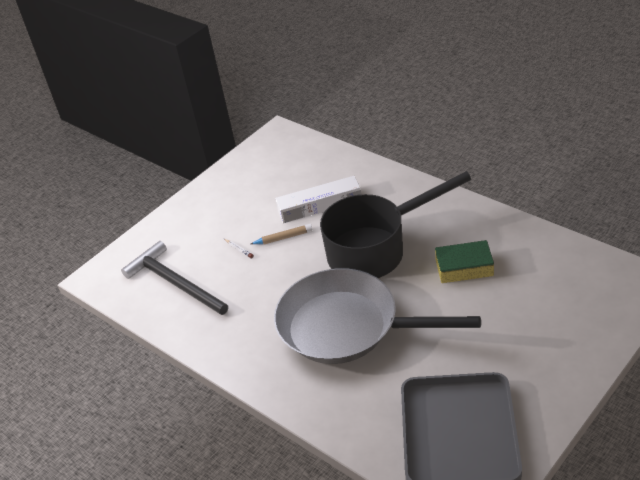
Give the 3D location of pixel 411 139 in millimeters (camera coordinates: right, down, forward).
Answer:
(330, -362, 3384)

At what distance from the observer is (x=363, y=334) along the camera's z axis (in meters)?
1.839

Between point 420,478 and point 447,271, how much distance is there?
18.46 inches

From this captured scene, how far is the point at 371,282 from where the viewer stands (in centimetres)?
189.9

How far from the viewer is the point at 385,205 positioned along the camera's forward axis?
2003 millimetres

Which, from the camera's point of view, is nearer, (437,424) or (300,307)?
(437,424)

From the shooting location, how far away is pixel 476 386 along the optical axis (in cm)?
171.2

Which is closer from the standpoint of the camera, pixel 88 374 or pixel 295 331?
pixel 295 331

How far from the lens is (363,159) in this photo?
7.406ft

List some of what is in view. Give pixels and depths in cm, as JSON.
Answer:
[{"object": "pot", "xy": [372, 228], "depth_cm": 206.4}, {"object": "box", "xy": [315, 199], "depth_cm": 210.6}]

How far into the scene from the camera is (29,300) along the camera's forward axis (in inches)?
118.68

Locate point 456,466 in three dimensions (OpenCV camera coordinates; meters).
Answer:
(0.232, 0.385, 1.594)

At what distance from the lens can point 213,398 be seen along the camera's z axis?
2620mm

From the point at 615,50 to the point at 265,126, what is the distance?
1.829m

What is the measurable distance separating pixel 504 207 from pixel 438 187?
18.8cm

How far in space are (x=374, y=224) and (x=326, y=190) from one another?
146 mm

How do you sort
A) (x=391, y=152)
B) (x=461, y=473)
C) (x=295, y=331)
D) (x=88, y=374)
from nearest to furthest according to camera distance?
(x=461, y=473) → (x=295, y=331) → (x=88, y=374) → (x=391, y=152)

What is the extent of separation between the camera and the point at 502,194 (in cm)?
309.9
